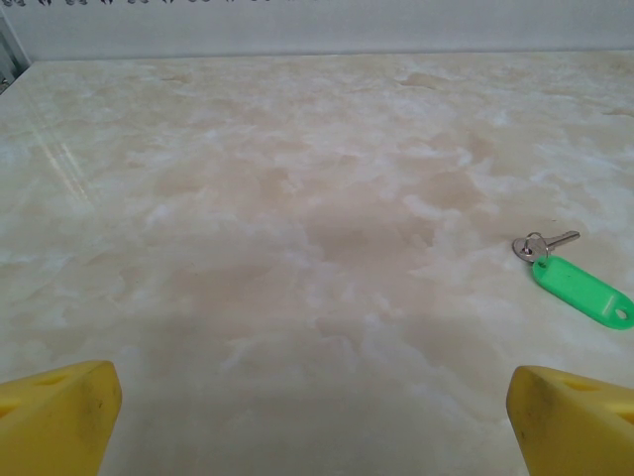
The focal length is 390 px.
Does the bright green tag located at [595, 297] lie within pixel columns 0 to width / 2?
no
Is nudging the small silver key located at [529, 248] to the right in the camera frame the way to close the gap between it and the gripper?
no
